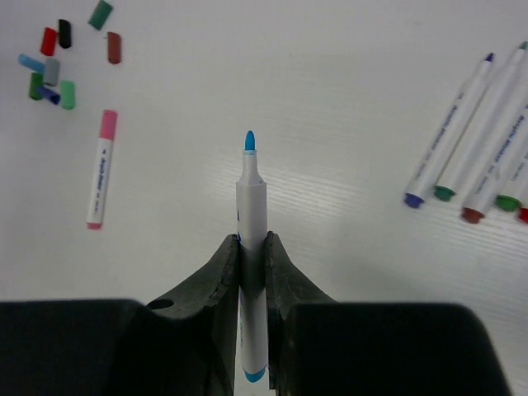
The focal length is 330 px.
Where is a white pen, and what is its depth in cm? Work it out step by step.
Pixel: (468, 98)
Endpoints: (410, 205), (492, 54)
Span in pixels = sqrt((492 - 410)**2 + (205 - 54)**2) = 172 px
True span ~ 11.2 cm
Depth = focal length * true span / span in pixels = 330 * 11.2 / 172 = 21.5 cm
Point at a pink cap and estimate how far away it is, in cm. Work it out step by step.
Pixel: (109, 121)
Endpoints: (106, 139), (110, 110)
Span in pixels = sqrt((110 - 106)**2 + (139 - 110)**2) = 29 px
True span ~ 3.0 cm
Depth = focal length * true span / span in pixels = 330 * 3.0 / 29 = 34.1 cm
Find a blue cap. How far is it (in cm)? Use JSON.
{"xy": [413, 201], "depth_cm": 21.8}
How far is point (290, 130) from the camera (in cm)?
26.1
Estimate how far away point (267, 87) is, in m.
0.273
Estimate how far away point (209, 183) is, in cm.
28.3
